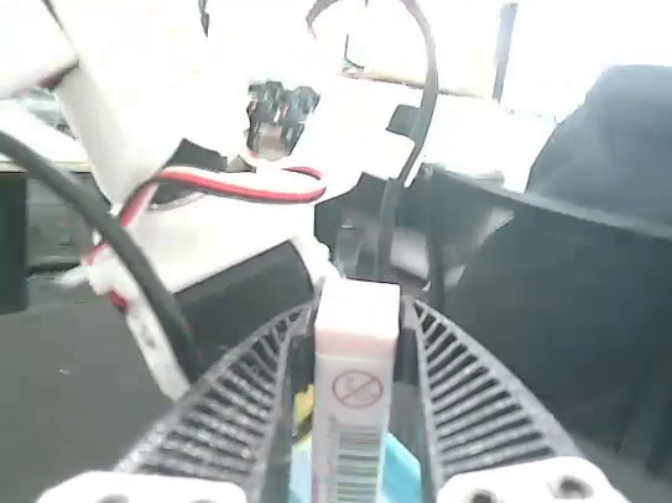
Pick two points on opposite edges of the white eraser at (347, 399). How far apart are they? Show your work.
Actual size ≈ 1.6 cm
Edges: (316, 396), (389, 404)
Size in the image = √((389 − 316)² + (404 − 396)²) = 73 px
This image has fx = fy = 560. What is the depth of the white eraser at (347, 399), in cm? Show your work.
Depth = focal length × actual size ÷ size in the image = 560 × 1.6 ÷ 73 = 12.3 cm
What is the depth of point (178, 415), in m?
0.087
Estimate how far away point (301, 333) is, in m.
0.112
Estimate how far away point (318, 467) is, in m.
0.134
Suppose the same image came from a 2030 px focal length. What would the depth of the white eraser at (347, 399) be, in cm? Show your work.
Depth = focal length × actual size ÷ size in the image = 2030 × 1.6 ÷ 73 = 44.5 cm
